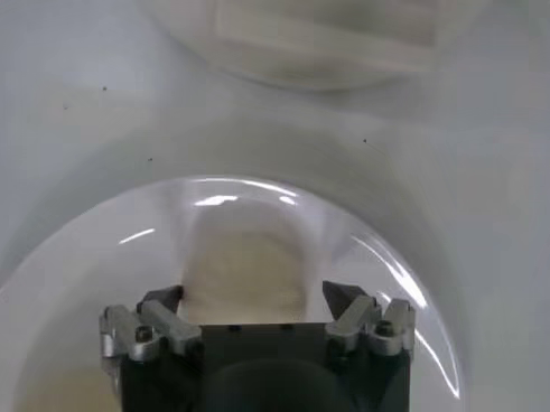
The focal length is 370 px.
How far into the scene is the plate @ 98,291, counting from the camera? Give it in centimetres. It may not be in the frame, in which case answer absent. 23.0 centimeters
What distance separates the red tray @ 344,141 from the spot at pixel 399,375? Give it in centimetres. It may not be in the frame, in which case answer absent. absent
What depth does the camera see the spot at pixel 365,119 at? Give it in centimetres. 28.0 centimeters
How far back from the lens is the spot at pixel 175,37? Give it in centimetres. 26.6 centimeters
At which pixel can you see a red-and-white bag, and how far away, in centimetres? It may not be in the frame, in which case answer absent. absent
